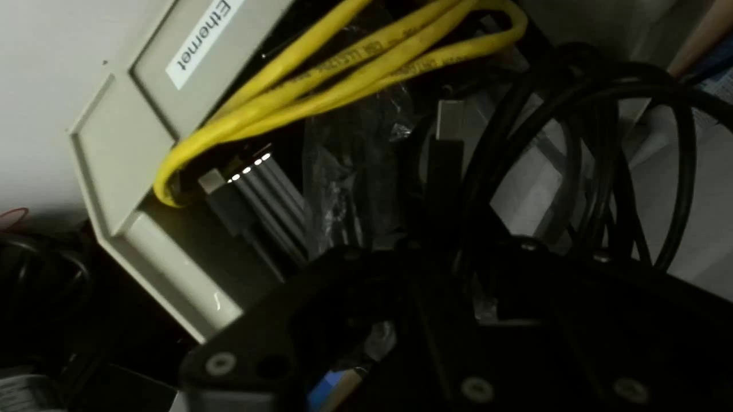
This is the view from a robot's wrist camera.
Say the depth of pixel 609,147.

Somewhere near 169mm.

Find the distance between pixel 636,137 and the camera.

About 277mm from the camera.

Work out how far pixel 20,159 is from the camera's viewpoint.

Looks like 235mm.

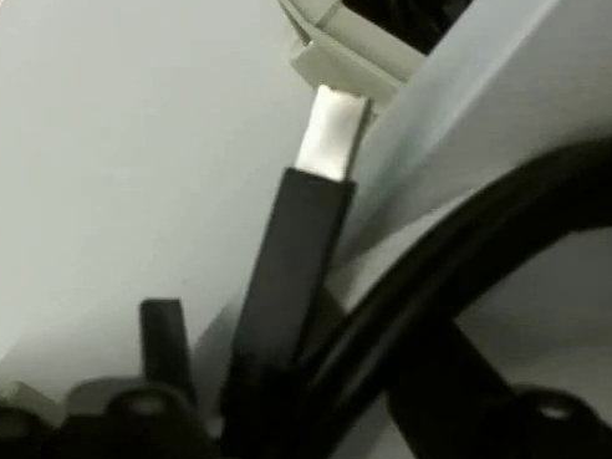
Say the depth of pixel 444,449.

Somewhere near 148mm.

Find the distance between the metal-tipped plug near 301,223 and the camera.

About 146mm from the camera.

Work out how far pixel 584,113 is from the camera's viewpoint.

Looks like 175mm.

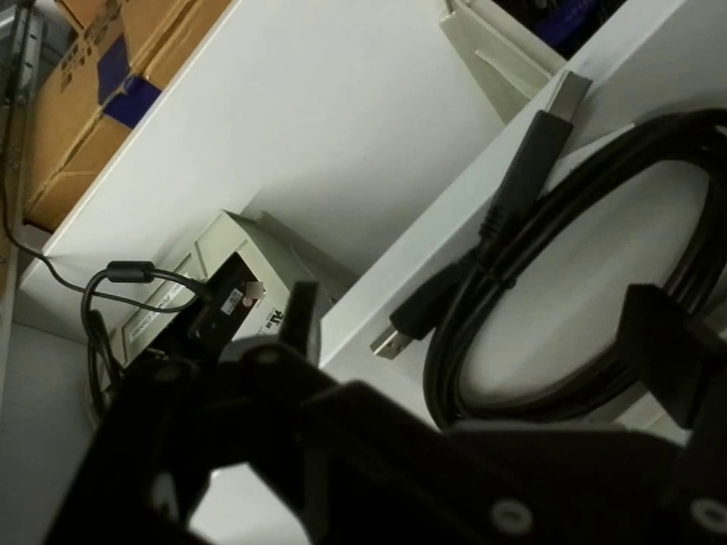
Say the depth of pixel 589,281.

Somewhere near 242mm.

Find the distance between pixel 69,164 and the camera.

About 593mm from the camera.

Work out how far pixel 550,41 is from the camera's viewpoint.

Looks like 448mm.

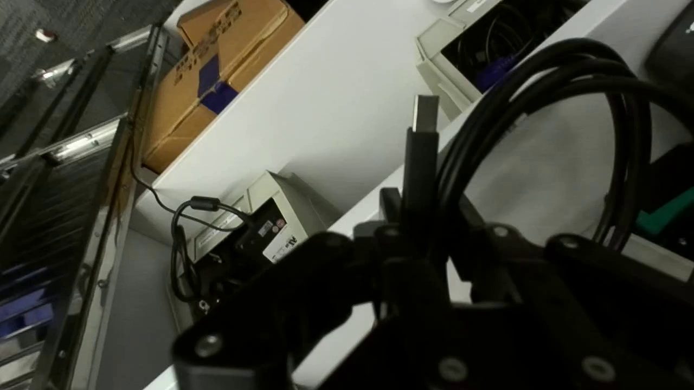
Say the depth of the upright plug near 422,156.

Somewhere near 147mm.

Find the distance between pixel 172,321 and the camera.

About 551mm from the camera.

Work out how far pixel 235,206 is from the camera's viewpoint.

Looks like 549mm.

